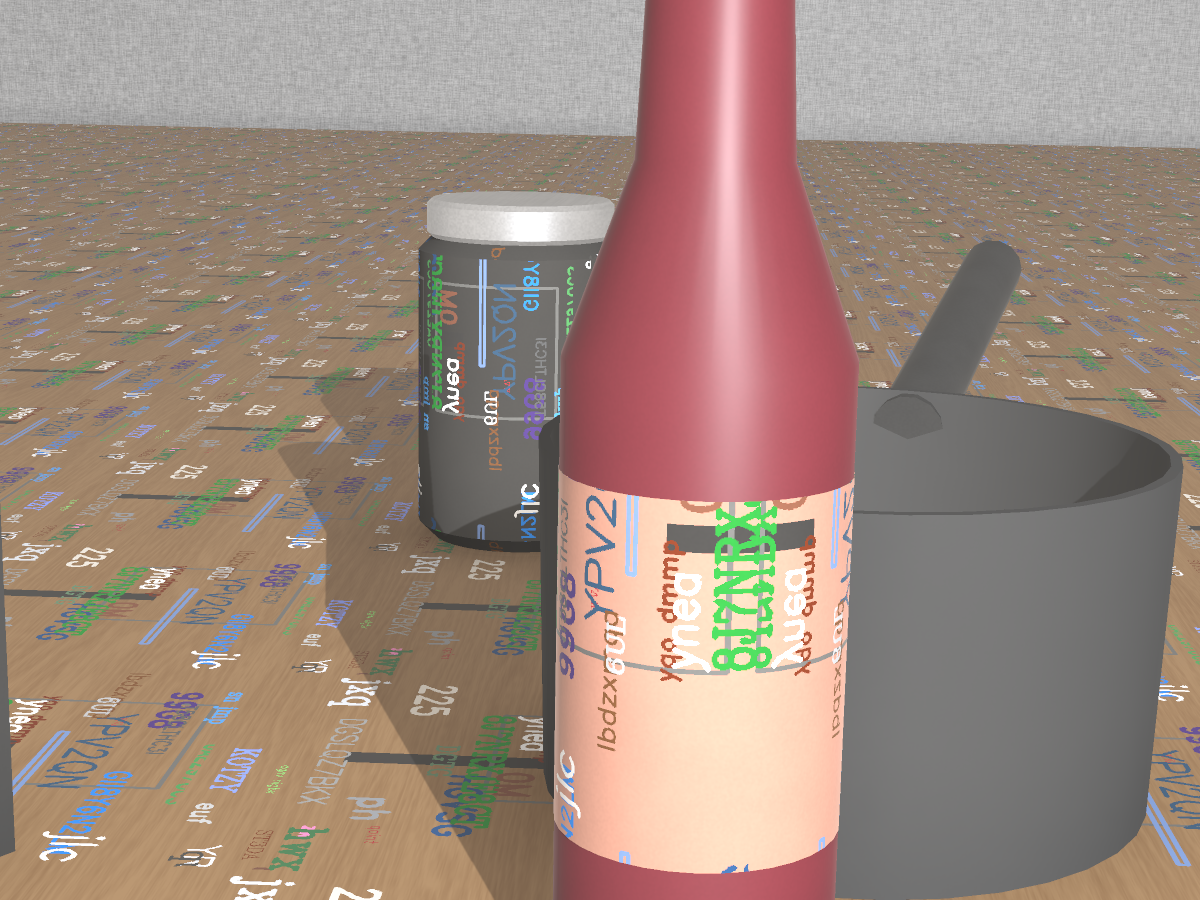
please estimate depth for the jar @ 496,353 around 77.3 centimeters
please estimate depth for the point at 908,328 around 141.2 centimeters
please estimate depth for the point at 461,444 around 78.5 centimeters
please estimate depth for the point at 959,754 around 47.6 centimeters
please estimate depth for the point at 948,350 around 65.8 centimeters
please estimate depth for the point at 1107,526 around 48.0 centimeters
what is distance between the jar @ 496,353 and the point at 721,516 around 39.7 centimeters
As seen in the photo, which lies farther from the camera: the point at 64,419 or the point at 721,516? the point at 64,419
